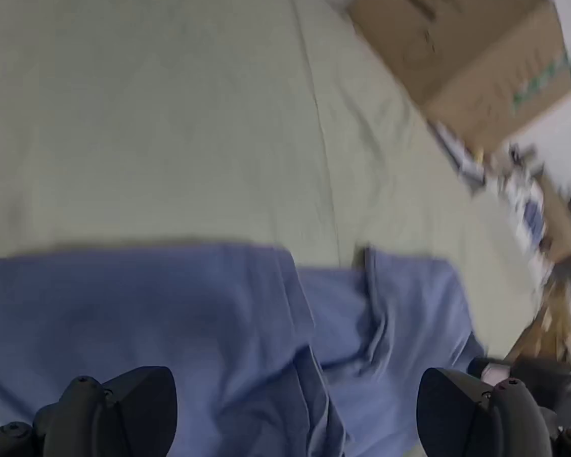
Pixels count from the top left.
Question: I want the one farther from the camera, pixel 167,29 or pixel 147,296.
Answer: pixel 167,29

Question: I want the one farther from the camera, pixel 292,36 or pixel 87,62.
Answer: pixel 292,36

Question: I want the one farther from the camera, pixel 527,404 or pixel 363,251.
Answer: pixel 363,251

